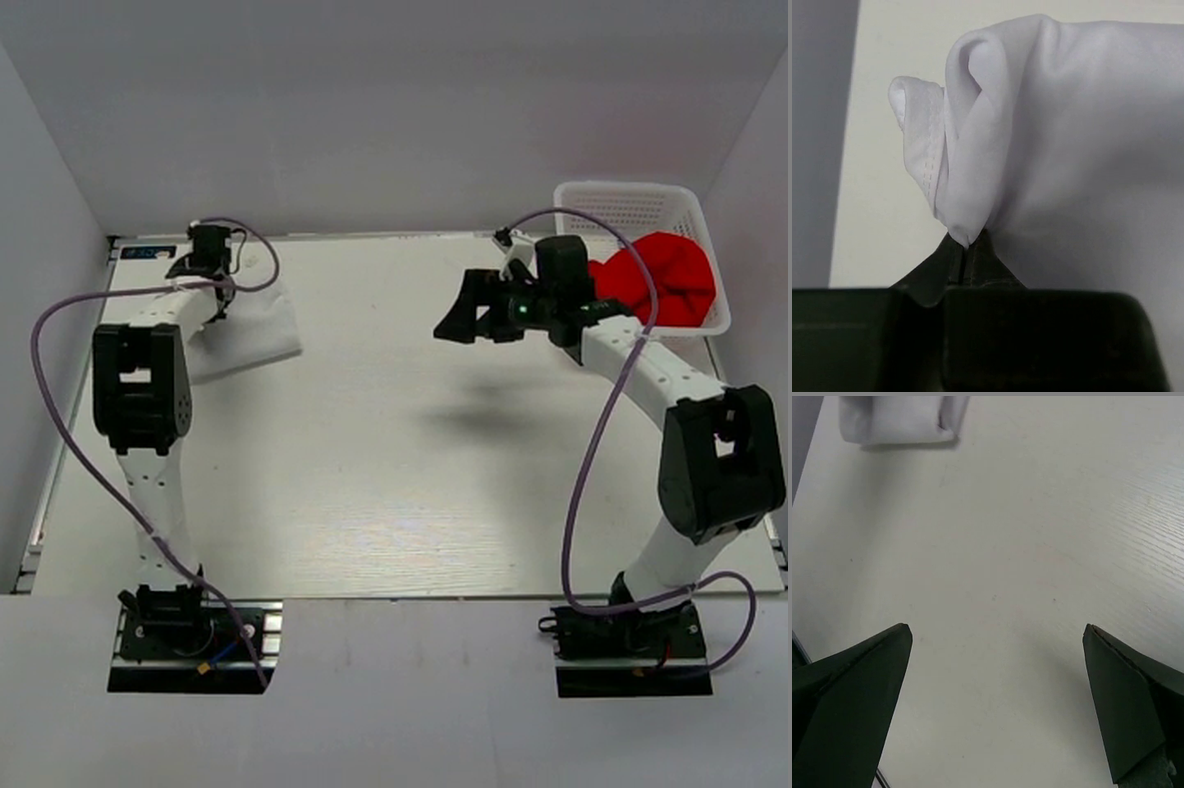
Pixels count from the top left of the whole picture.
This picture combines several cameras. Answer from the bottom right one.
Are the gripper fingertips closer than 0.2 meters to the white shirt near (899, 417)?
nope

